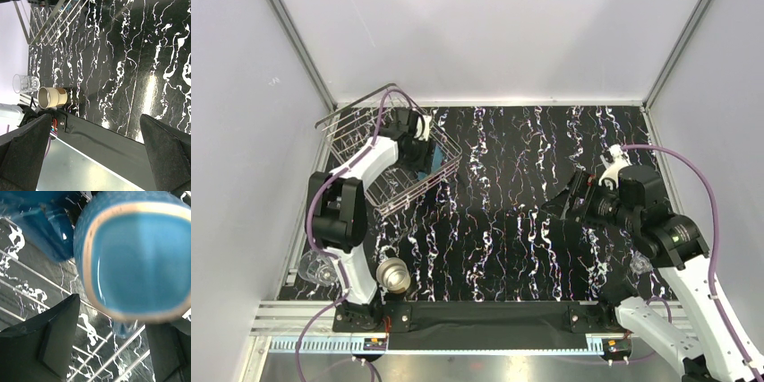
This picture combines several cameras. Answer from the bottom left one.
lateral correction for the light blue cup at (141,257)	right
